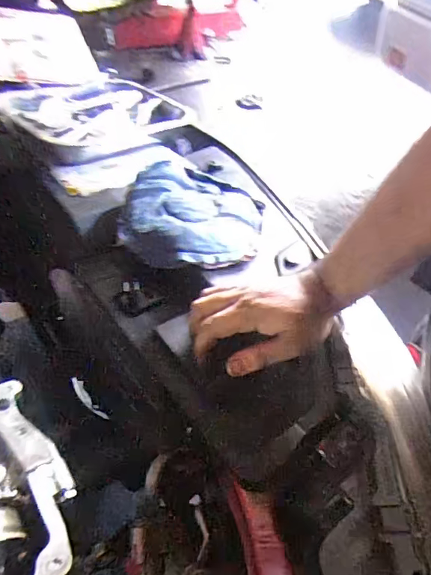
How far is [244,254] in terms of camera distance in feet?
1.674

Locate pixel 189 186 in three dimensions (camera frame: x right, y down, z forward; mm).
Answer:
(-32, -127, 578)

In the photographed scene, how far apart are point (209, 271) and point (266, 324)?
124mm

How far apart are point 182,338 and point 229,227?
0.510 feet

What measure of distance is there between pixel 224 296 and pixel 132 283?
0.404 feet

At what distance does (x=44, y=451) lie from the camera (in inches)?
14.18

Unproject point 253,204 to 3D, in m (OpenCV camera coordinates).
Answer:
(0.050, -0.107, 0.582)

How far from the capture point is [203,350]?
39.7 cm

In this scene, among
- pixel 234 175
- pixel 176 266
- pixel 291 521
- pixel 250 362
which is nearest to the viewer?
pixel 291 521

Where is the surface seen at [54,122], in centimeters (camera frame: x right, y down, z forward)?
(-22.8, -23.4, 66.5)

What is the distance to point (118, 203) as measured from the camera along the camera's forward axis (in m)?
0.563

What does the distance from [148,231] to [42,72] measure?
52.4 centimetres

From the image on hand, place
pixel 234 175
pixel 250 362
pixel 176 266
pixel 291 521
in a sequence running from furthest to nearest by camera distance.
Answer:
pixel 234 175 → pixel 176 266 → pixel 250 362 → pixel 291 521

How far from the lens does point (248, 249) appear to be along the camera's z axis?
1.701 ft

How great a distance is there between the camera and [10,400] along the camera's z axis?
0.392m

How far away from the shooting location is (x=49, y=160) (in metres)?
0.604

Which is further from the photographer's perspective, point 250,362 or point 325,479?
point 250,362

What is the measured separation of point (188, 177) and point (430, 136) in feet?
1.034

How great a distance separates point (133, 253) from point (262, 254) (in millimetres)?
146

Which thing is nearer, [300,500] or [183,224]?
[300,500]

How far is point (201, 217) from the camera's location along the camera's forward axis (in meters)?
0.532

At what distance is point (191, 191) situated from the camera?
0.570 meters

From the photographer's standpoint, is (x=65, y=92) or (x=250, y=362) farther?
(x=65, y=92)
